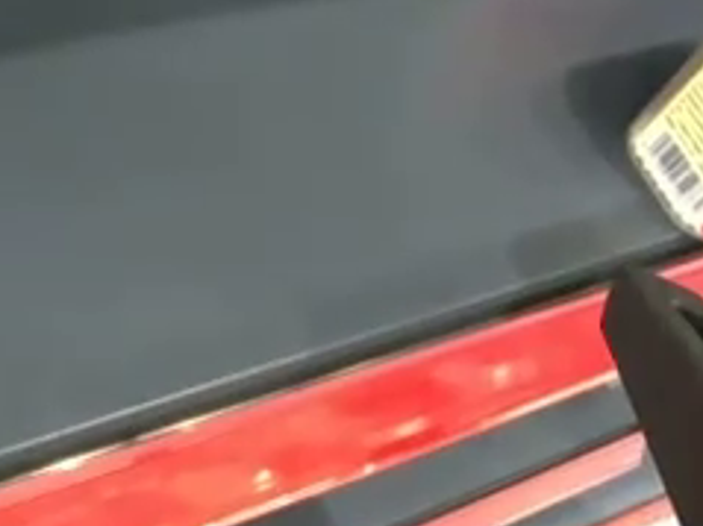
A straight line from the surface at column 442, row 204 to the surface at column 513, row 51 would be 8.2 centimetres long.
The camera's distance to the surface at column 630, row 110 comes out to 39.5 centimetres.
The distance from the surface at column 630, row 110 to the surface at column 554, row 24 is 4.5 centimetres.
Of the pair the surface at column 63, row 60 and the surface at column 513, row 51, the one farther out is the surface at column 513, row 51.
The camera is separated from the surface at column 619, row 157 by 38.2 centimetres.
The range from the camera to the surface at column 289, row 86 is 35.2 centimetres.
